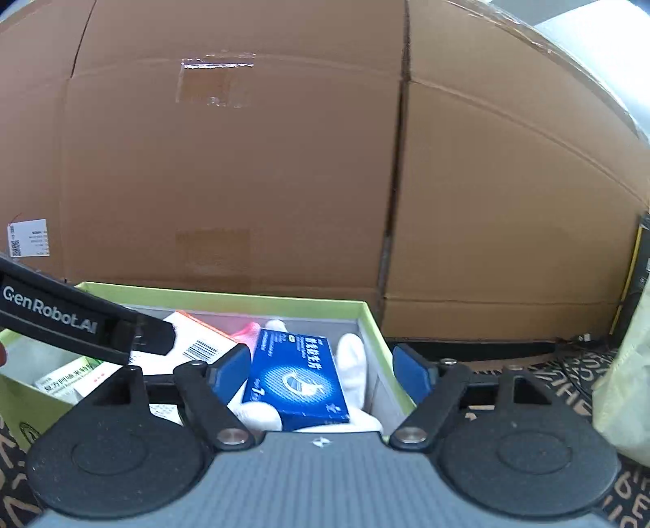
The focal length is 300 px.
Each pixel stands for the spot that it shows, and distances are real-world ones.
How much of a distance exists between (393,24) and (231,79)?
0.167m

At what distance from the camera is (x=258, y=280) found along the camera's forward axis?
0.274 metres

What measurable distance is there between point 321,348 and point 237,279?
0.106 m

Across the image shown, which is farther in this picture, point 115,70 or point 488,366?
point 488,366

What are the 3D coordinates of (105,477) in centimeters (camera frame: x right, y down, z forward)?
(-3.9, 3.6, 3.4)

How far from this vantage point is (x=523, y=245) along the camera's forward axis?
30.4 centimetres

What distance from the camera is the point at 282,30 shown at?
20.5 cm

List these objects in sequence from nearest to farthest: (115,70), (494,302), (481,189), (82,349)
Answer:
(82,349) → (115,70) → (481,189) → (494,302)

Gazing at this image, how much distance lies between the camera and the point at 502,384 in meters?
0.074

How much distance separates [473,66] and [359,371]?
1.059ft

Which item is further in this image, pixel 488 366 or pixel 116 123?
pixel 488 366

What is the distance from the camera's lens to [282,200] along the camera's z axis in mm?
256

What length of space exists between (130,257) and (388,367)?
0.243 m

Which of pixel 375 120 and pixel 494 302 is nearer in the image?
pixel 375 120

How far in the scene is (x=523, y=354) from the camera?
356 millimetres

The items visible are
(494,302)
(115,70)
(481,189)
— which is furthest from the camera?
(494,302)

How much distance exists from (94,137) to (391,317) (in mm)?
350

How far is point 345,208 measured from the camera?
0.268 meters

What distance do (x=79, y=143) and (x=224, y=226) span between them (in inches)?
7.00

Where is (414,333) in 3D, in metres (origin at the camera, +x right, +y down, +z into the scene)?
(0.101, 0.064, 0.314)

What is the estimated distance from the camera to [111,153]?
8.33 inches

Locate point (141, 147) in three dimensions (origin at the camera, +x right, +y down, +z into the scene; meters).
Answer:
(-0.160, -0.113, 0.217)

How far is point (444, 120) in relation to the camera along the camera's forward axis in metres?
0.250
